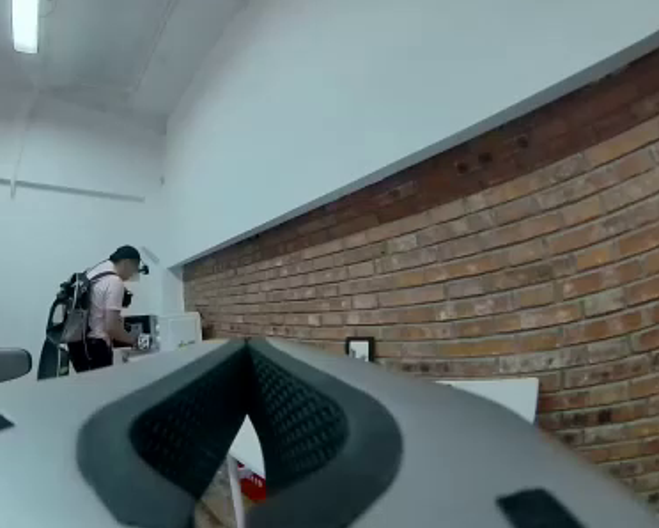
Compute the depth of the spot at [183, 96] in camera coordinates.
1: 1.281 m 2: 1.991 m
2
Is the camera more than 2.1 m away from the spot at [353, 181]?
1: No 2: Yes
1
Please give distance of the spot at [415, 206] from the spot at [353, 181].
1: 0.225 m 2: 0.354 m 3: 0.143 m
1
